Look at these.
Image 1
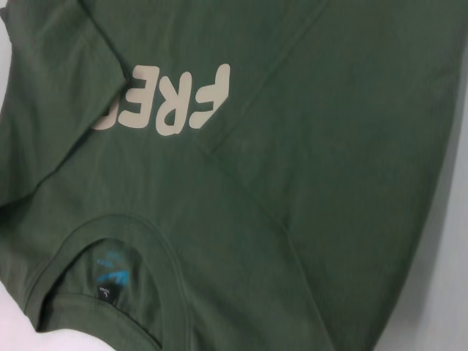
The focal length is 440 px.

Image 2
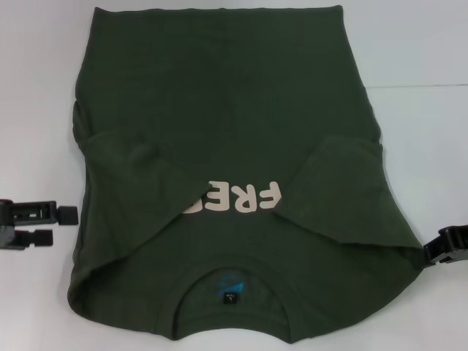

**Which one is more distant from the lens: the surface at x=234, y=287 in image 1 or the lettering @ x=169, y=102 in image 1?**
lettering @ x=169, y=102 in image 1

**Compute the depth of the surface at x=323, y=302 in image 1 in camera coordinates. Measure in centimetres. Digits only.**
25.8

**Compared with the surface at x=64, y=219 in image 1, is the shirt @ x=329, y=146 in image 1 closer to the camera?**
Yes.

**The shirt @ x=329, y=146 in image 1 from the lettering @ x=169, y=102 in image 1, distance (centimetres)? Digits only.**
14.5

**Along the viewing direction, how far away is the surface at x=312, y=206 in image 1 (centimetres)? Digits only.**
27.1

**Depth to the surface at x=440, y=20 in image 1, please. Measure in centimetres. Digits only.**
24.7

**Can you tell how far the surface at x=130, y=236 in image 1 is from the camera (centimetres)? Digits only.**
35.5

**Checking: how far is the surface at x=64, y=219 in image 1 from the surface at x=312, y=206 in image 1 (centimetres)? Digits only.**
24.3

